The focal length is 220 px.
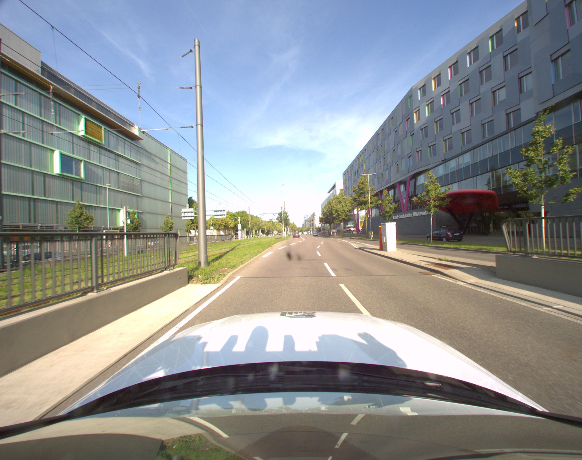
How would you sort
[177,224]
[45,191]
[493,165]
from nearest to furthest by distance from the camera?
1. [493,165]
2. [45,191]
3. [177,224]

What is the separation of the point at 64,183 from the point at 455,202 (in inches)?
2204

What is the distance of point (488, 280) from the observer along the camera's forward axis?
19.9ft

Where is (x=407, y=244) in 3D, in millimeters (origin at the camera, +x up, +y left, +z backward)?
(-1481, -10735, -20823)

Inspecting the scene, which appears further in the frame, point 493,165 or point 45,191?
point 45,191

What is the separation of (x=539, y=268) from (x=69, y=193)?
49.7 metres

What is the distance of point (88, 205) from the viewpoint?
36.3 meters

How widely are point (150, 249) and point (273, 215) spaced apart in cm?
5718

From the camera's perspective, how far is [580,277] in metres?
4.47

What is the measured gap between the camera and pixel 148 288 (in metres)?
4.65

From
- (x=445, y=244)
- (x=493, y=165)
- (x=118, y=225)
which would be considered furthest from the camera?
(x=118, y=225)

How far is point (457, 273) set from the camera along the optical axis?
6.93 meters

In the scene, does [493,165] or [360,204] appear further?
[360,204]

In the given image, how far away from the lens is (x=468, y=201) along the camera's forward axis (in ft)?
88.7

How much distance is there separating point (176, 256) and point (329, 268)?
17.3 ft

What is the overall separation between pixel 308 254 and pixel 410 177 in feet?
129

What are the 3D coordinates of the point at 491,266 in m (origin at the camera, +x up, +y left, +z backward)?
(-1.18, -6.21, -6.88)

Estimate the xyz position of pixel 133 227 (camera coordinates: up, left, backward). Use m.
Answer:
(0.18, 29.24, -39.38)

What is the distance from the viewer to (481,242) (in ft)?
63.7

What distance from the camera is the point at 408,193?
45.0 meters

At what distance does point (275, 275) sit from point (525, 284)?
683 centimetres

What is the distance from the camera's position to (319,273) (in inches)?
306

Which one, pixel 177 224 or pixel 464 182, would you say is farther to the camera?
pixel 177 224
